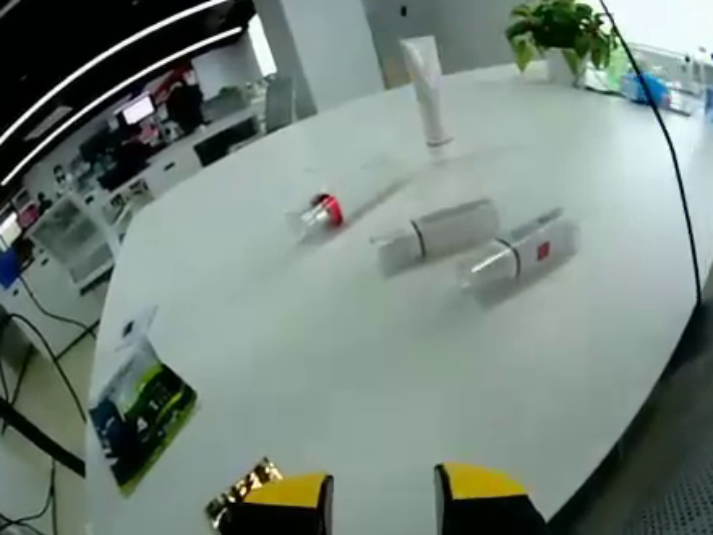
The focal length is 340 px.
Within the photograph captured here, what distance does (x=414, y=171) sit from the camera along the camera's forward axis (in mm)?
468

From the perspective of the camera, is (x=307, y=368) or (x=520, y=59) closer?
(x=307, y=368)

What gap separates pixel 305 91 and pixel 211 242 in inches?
104.64

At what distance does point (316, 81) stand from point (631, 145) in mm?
2717

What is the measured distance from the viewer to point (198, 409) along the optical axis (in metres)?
0.238

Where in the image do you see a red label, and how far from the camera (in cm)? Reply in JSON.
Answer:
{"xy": [545, 250], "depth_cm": 24.3}

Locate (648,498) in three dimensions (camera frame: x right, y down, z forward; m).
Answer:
(0.150, 0.114, 0.097)

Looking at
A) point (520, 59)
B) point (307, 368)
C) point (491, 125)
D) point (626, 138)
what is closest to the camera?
point (307, 368)

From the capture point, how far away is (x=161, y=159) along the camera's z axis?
6.836ft

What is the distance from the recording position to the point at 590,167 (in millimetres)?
370

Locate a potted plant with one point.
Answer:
(561, 25)

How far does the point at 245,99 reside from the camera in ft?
10.917

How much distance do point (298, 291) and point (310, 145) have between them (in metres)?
0.544

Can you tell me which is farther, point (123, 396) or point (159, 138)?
point (159, 138)

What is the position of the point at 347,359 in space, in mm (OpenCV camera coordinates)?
(-7, 65, 238)

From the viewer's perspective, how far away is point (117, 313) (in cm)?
42.2

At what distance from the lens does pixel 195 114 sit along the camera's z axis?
3.276m

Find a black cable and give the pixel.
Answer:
(673,153)

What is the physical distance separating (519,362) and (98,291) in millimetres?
2266

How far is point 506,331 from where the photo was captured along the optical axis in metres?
0.215

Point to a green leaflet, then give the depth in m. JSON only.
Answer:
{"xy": [141, 406], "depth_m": 0.253}

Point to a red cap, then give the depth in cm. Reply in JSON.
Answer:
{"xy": [333, 211], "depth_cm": 37.8}

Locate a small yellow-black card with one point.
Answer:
(245, 488)
